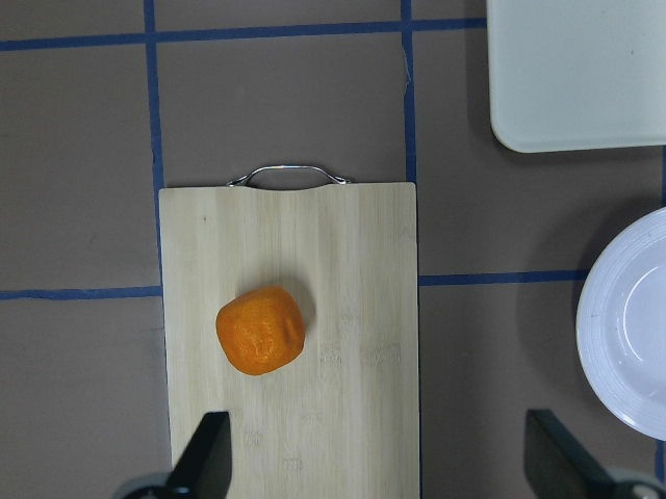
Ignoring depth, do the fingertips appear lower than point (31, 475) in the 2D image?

no

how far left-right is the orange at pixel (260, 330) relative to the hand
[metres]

left 0.074

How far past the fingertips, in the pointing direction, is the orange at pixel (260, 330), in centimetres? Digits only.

23.0

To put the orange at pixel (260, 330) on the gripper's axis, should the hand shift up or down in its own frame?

down

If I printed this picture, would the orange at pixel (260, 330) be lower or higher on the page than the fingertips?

higher

